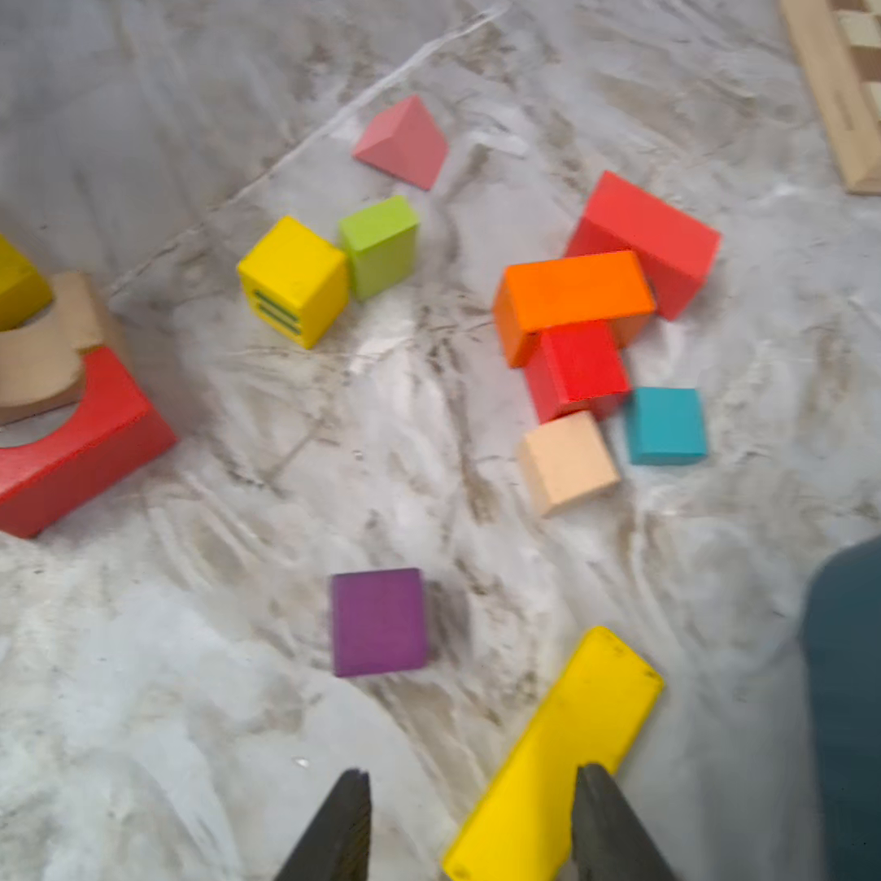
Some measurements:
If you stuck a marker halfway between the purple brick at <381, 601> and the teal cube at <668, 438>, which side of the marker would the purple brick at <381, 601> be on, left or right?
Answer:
left
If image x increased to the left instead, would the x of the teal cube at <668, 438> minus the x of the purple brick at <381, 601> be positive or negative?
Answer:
negative
